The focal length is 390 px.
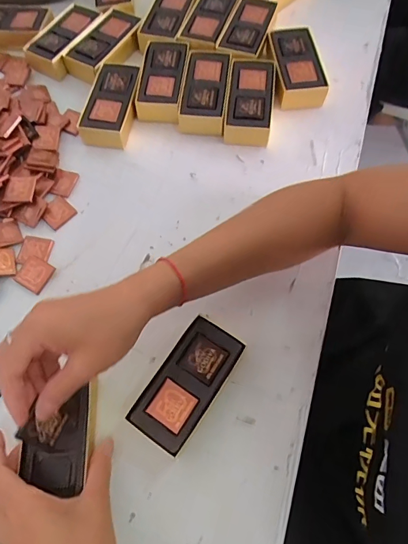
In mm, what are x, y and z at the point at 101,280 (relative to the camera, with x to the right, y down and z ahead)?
(-112, 9, 425)

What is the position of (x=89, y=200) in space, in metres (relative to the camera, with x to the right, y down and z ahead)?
(-0.138, -0.085, 0.465)

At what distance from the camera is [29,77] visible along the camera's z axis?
0.546 m

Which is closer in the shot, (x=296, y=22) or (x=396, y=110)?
(x=296, y=22)

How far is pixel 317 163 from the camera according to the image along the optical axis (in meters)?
0.476

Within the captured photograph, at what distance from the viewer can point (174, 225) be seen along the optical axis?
0.446 metres

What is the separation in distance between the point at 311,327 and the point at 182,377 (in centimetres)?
13.8

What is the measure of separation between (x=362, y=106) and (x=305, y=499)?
50.3cm

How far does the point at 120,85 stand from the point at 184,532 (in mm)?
489

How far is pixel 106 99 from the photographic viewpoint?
0.487 meters

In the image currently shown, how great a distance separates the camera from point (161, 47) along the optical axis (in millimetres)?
520

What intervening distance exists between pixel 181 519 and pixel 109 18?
2.024 feet

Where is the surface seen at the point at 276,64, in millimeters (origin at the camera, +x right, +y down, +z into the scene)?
(92, -266, 504)

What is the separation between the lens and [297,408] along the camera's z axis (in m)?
0.369

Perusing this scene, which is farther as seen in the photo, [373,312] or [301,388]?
[373,312]

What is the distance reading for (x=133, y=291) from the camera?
28.9 cm

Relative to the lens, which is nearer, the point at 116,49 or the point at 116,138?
the point at 116,138

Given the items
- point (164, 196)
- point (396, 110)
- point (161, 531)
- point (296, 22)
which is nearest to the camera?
point (161, 531)

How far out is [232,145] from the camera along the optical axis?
1.601 ft

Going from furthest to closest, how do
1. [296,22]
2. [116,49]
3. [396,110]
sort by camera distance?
[396,110]
[296,22]
[116,49]

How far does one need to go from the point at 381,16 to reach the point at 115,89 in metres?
0.441

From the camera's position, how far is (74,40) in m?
0.531

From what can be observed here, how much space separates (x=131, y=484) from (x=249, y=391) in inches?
5.20
